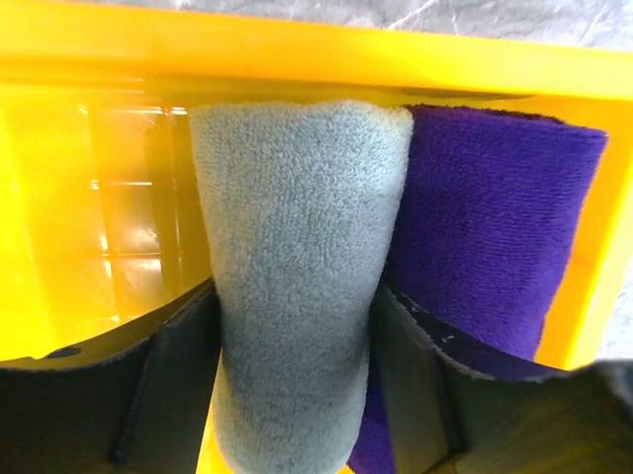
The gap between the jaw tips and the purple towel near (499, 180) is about 80 millimeters.
